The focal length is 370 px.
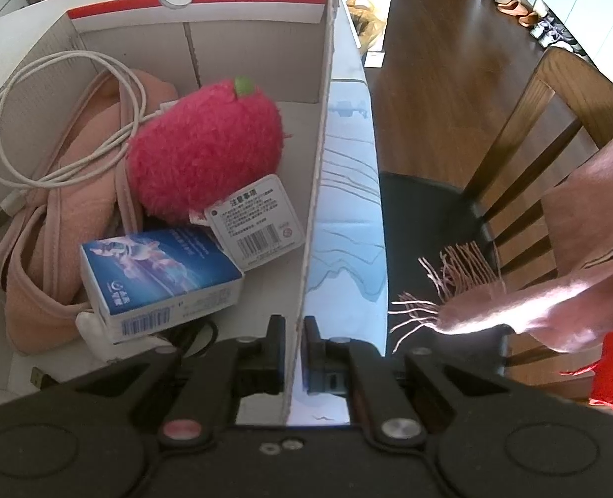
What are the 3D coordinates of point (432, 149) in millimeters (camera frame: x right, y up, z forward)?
(450, 352, 1231)

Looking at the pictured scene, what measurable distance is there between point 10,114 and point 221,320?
0.202m

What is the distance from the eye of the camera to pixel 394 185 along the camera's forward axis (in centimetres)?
63.7

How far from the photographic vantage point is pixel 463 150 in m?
1.236

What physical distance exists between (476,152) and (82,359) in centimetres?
136.2

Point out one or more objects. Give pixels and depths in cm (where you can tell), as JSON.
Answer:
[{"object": "coiled white cable", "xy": [52, 115]}, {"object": "wooden chair", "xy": [544, 136]}, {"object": "pink bag", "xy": [68, 205], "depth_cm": 18.1}, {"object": "pink strawberry plush", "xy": [202, 151], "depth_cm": 17.0}, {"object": "blue-and-white carton", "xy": [156, 275], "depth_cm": 16.9}]

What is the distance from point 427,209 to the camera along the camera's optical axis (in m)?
0.619

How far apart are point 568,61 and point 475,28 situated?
1.730 meters

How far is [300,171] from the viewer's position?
260 mm

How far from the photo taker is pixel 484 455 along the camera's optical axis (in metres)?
0.048

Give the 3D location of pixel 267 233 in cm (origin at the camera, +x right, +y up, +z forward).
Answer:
(-2.1, 0.8, 19.8)

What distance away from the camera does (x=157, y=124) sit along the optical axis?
0.175m

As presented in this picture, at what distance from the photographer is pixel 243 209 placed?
190mm

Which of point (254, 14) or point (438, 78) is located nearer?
point (254, 14)

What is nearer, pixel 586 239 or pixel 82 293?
pixel 82 293

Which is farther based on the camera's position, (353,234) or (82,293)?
(353,234)

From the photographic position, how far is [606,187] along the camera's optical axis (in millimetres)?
309

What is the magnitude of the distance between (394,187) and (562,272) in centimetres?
32.9
